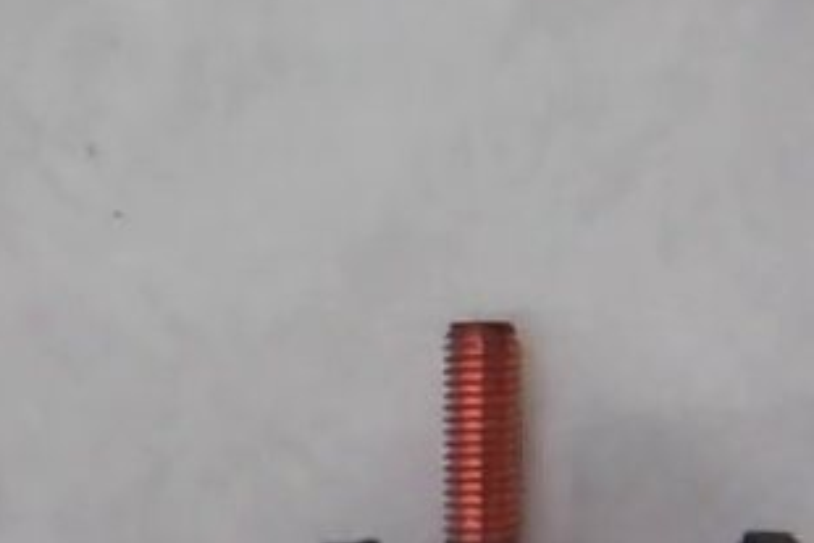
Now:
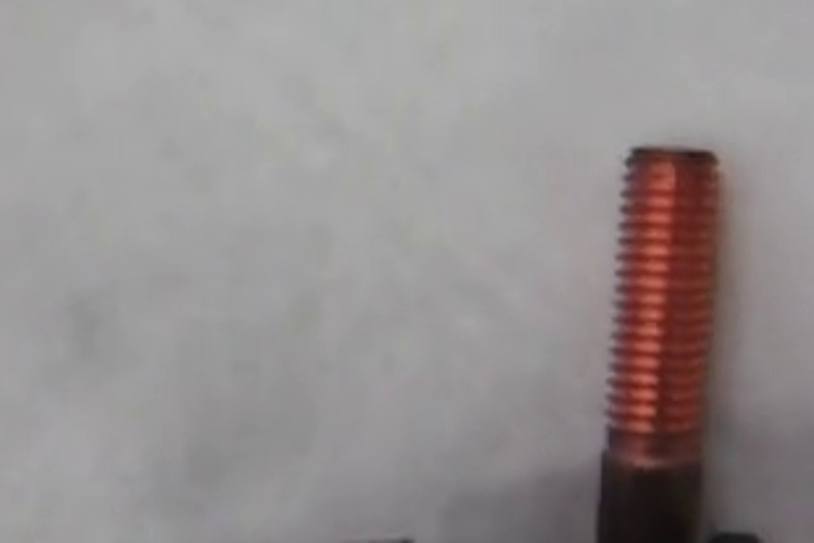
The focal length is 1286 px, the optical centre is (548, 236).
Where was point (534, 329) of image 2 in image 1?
[343, 478]
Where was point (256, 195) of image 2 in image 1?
[117, 384]
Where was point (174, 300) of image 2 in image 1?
[52, 472]
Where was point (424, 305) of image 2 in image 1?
[254, 464]
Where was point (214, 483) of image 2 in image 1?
out of view
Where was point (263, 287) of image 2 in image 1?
[125, 457]
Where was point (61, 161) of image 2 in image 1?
out of view
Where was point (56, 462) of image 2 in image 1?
out of view
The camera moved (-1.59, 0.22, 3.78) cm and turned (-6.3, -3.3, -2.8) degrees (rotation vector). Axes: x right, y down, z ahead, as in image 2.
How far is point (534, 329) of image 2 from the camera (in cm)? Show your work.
In image 1: (343, 478)
Lens distortion: small
Corrected for the turn = (343, 478) rotated by (6.3, 3.3, 2.8) degrees = (413, 324)
Disparity in x = 413 - 534 = -121 px
Pixels from centre = 413 - 548 = -135 px
Depth = (focal length × move right - pixels from centre × move ahead) / disparity = (1286 × (-1.59) - (-135) × 3.78) / (-121) = (-2044.74 - (-510.3)) / (-121) = -1534.44 / (-121) = 12.7 cm
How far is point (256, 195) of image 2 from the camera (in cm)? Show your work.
In image 1: (117, 384)
Lens distortion: small
Corrected for the turn = (117, 384) rotated by (6.3, 3.3, 2.8) degrees = (197, 222)
Disparity in x = 197 - 256 = -59 px
Pixels from centre = 197 - 548 = -351 px
Depth = (focal length × move right - pixels from centre × move ahead) / disparity = (1286 × (-1.59) - (-351) × 3.78) / (-59) = (-2044.74 - (-1326.78)) / (-59) = -717.96 / (-59) = 12.2 cm
